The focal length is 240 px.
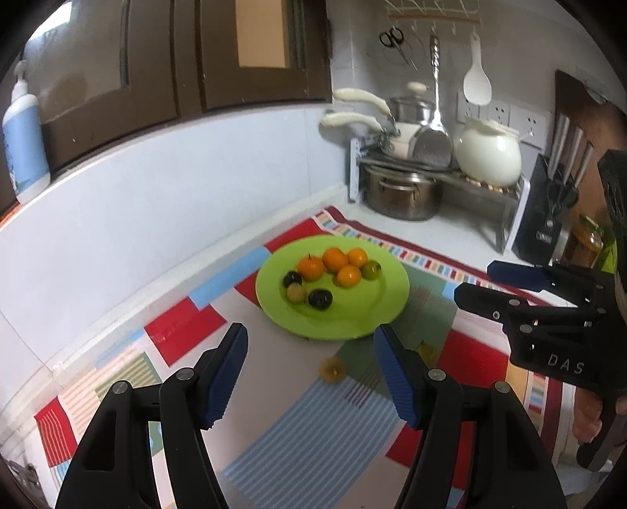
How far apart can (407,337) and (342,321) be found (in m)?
0.086

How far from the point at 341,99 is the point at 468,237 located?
39.7 centimetres

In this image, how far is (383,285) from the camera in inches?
13.48

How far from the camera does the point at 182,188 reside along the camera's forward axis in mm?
283

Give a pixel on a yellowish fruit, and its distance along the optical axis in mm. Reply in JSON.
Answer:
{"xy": [332, 368], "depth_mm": 228}

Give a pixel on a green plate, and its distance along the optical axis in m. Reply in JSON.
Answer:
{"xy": [352, 316], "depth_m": 0.300}

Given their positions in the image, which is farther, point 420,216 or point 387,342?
point 420,216

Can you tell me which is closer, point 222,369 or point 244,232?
point 222,369

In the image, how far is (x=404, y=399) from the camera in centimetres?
7.0

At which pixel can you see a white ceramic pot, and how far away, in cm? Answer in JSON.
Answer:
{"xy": [488, 154], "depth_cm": 32.1}

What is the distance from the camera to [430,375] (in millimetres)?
71

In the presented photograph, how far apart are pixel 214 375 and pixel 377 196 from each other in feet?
1.714

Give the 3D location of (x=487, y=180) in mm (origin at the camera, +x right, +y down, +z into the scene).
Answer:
(345, -166, 356)

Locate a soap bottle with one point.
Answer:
(23, 137)

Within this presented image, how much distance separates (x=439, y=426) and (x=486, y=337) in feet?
0.971

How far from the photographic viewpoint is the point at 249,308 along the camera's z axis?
13.03 inches

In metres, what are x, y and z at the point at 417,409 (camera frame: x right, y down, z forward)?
(0.034, 0.045, 0.061)

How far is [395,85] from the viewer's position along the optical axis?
46.3 centimetres

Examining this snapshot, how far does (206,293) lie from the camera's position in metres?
0.341

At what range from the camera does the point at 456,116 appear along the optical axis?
1.515 feet

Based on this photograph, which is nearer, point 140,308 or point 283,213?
point 140,308

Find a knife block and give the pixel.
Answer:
[544,207]
